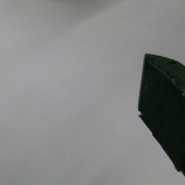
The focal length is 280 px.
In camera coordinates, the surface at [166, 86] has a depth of 9.6 cm.
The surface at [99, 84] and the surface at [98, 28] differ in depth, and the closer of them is the surface at [99, 84].
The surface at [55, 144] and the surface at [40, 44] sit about 10.1 cm from each other.
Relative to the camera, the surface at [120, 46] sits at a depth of 26.7 cm.
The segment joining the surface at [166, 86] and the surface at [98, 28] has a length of 19.3 cm.
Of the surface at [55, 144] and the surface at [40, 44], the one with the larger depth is the surface at [40, 44].
